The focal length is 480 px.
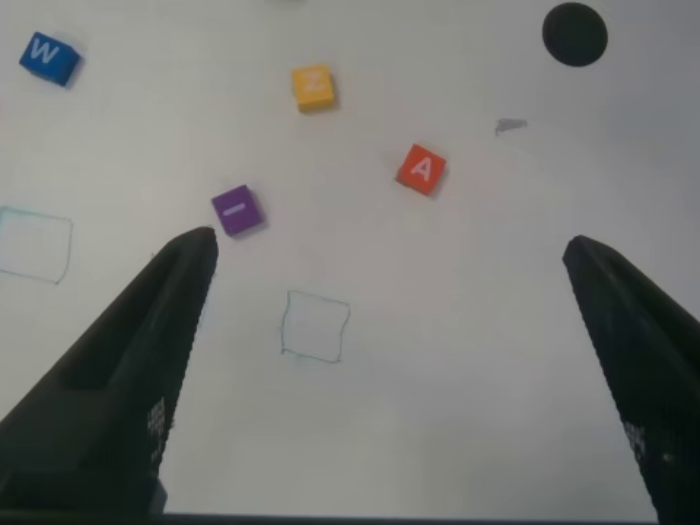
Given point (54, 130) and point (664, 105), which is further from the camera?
point (664, 105)

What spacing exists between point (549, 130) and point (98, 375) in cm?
40.5

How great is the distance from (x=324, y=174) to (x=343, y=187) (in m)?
0.019

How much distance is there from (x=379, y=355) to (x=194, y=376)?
14.5 centimetres

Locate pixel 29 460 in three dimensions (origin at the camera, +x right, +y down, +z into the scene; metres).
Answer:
(-0.048, 0.030, 0.071)

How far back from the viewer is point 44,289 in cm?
36.4

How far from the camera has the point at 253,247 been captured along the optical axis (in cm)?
37.7

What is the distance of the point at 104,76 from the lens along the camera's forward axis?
38.3 cm

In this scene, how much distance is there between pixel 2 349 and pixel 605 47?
55.5cm

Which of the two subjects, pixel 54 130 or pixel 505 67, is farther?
pixel 505 67

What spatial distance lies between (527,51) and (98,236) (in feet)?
1.272

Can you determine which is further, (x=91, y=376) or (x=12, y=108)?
(x=12, y=108)

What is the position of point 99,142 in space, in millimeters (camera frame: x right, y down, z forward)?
(-199, -96, 378)

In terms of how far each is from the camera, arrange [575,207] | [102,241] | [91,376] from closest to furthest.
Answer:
[91,376] < [102,241] < [575,207]

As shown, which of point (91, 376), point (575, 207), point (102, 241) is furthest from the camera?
point (575, 207)

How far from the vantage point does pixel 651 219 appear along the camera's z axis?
40.0 centimetres

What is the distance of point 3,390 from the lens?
0.355m

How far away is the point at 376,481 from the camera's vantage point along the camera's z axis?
36.5 cm

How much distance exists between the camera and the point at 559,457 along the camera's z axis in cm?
37.5

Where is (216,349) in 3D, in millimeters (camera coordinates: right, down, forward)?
(-104, 67, 368)

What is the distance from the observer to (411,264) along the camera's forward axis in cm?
38.4

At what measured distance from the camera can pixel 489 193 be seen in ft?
1.292

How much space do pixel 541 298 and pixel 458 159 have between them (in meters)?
0.134
